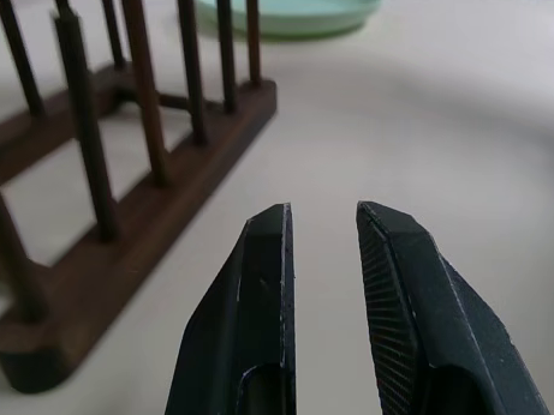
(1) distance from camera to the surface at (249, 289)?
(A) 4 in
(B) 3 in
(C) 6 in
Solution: (B)
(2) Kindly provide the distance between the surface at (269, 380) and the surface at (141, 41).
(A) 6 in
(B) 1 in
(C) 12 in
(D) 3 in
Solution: (A)
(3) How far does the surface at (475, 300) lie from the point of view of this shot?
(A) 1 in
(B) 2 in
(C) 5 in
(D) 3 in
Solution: (D)
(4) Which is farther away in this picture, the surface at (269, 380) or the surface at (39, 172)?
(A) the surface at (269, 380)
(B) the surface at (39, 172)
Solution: (B)
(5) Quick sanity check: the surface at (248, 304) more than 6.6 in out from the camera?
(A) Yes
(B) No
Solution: (B)
